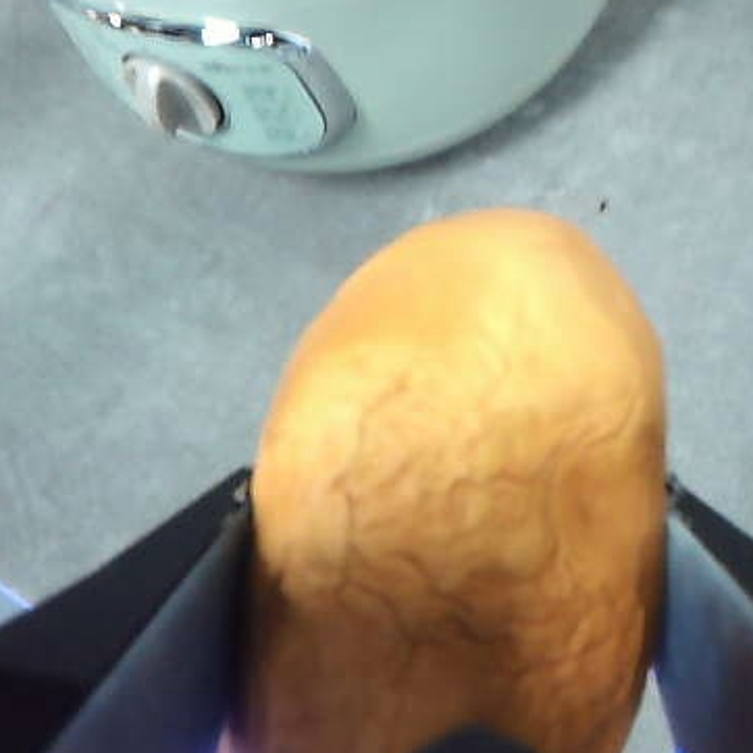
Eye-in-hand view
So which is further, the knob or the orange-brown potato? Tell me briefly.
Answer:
For the knob versus the orange-brown potato, the deeper object is the knob.
